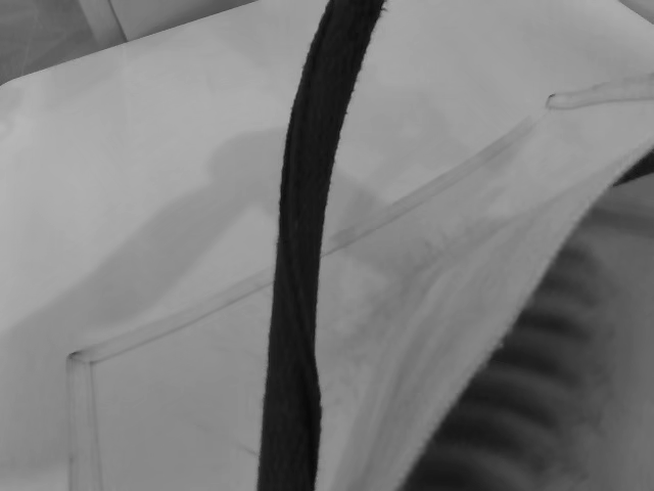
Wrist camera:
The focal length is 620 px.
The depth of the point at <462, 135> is 381 millimeters.
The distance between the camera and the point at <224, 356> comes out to 303 millimeters.
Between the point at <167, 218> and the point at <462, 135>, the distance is 188 millimeters.
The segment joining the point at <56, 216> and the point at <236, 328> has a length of 165 millimeters.
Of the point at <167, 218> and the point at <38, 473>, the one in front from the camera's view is the point at <38, 473>.
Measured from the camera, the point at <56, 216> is 398 millimeters away.
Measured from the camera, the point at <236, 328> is 313 millimeters away.
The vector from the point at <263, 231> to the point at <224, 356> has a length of 81 millimeters.
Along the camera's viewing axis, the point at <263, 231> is 353 millimeters out.
